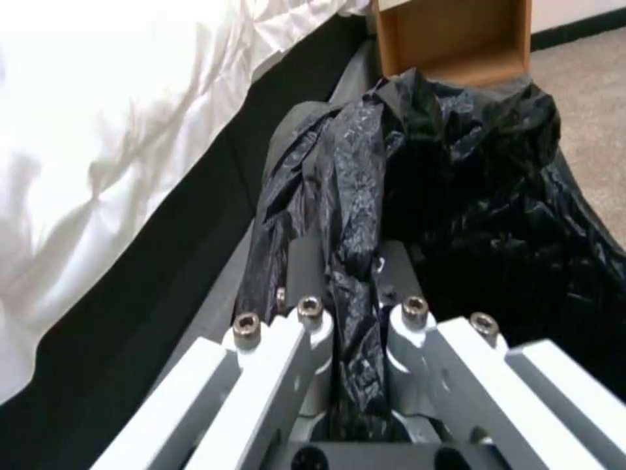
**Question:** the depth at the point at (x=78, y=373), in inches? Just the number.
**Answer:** 10.6

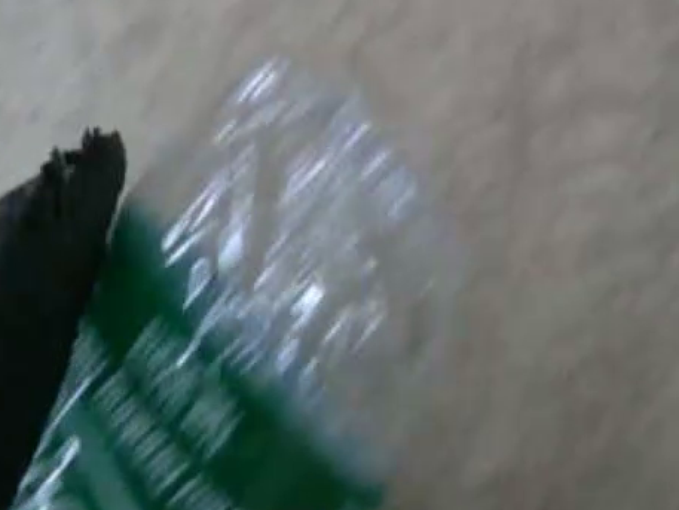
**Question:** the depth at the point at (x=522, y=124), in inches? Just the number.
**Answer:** 6.9

